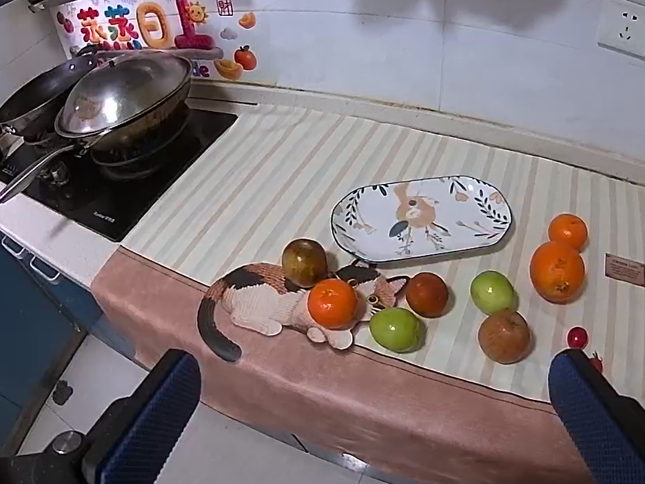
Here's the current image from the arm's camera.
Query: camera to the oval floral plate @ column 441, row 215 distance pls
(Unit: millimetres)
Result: Depth: 660 millimetres.
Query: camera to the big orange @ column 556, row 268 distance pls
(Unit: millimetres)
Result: Depth: 512 millimetres.
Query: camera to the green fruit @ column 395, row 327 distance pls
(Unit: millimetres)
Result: Depth: 493 millimetres.
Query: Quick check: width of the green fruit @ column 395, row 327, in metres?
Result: My estimate is 0.063 metres.
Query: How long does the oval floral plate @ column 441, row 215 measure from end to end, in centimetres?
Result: Maybe 28.0 centimetres.
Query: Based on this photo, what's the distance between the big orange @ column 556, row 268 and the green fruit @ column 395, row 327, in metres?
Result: approx 0.221 metres
